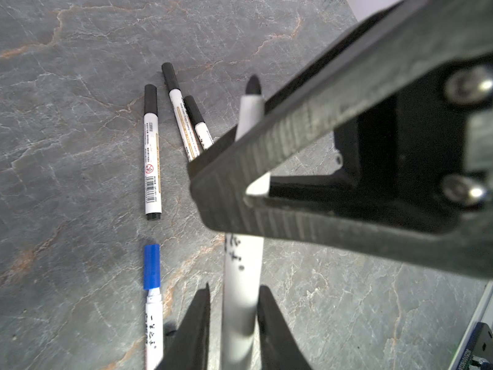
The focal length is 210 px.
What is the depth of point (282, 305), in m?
0.23
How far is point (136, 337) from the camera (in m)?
0.17
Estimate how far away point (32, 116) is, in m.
0.19
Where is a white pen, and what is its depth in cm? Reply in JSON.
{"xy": [242, 258], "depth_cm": 7.2}
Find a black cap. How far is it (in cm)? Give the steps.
Pixel: (171, 81)
Opposite edges: (165, 62), (173, 88)
Span in the image = sqrt((173 - 165)^2 + (88 - 62)^2) = 27 px
Real span ≈ 3.2 cm
Distance = focal length * real span / span in the image = 210 * 3.2 / 27 = 24.9 cm
